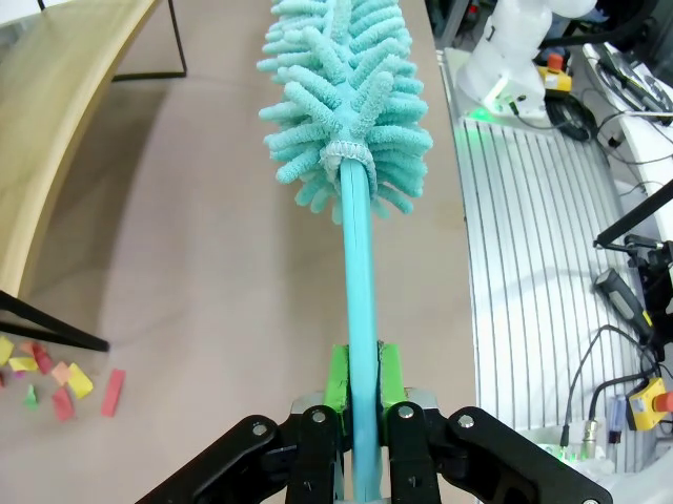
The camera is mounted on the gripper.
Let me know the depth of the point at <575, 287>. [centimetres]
about 60.1 cm

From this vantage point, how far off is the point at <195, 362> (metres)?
about 0.351 m

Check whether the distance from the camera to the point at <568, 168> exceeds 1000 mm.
no

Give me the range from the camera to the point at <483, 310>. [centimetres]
about 56.2 cm

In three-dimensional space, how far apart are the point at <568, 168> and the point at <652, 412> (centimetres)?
about 53.2 cm

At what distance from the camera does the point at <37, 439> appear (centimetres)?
about 28.7 cm

